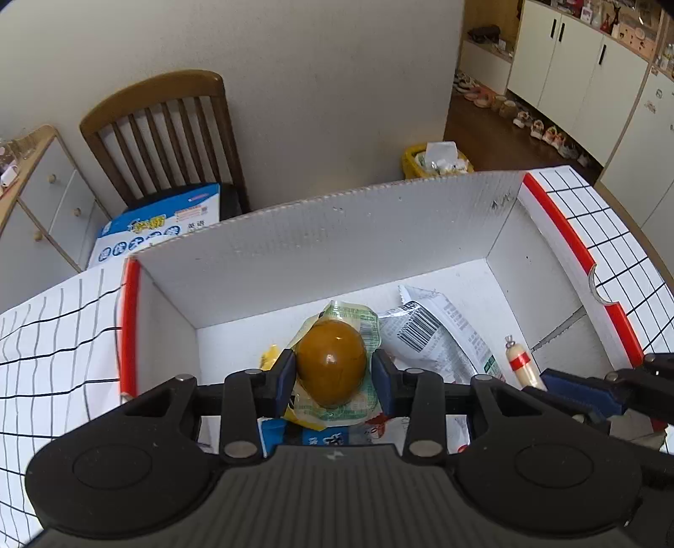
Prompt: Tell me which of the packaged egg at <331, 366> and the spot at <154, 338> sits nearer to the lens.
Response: The packaged egg at <331, 366>.

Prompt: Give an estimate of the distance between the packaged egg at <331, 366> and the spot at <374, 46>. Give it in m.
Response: ~0.955 m.

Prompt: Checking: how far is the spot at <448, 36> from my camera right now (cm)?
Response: ~74.2 cm.

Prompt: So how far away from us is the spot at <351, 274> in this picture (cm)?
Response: ~24.1 cm.

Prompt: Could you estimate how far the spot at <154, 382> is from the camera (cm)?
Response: ~14.8 cm.

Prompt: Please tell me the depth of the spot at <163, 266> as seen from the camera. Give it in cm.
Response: ~17.7 cm.

